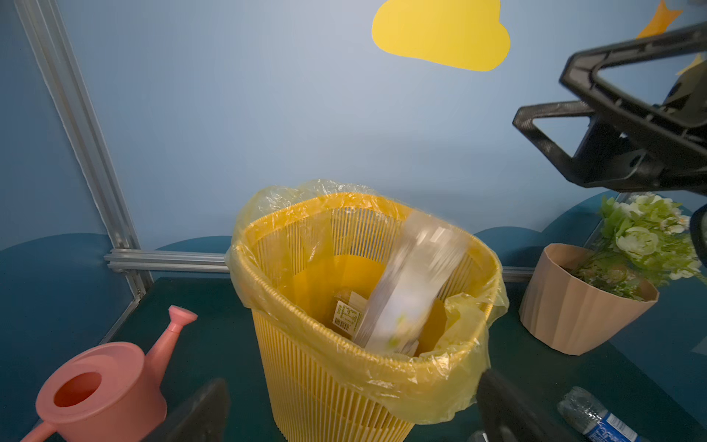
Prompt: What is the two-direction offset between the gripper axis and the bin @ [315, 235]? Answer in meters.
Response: 0.041 m left, 0.058 m down.

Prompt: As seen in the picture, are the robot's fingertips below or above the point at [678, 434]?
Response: Above.

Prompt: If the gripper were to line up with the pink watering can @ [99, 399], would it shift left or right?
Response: Left.

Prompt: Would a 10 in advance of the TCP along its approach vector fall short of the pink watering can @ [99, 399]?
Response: No.

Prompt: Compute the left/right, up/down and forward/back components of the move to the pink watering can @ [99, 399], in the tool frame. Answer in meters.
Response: 0.275 m left, 0.181 m down, 0.115 m forward.

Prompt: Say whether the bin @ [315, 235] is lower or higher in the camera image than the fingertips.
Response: Higher.

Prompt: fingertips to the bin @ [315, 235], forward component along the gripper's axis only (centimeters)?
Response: Around 25.0 cm.

